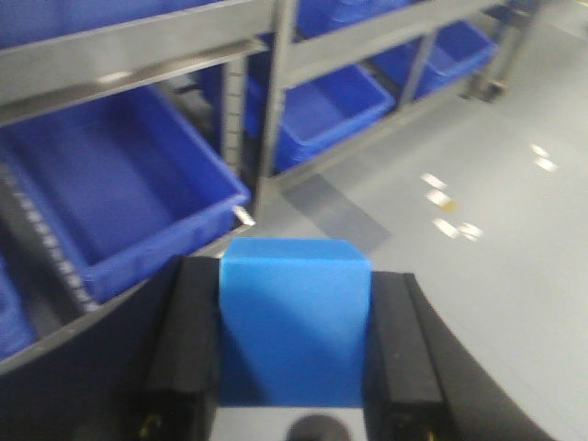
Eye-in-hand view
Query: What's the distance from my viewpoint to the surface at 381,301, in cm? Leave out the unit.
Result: 10.0
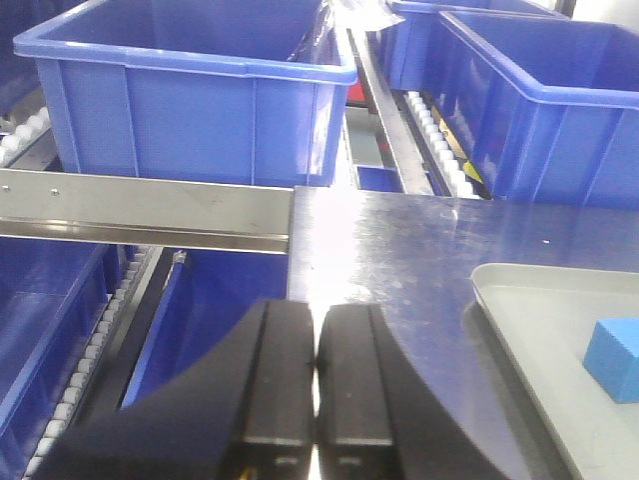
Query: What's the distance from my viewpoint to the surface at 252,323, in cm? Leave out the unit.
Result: 10.1
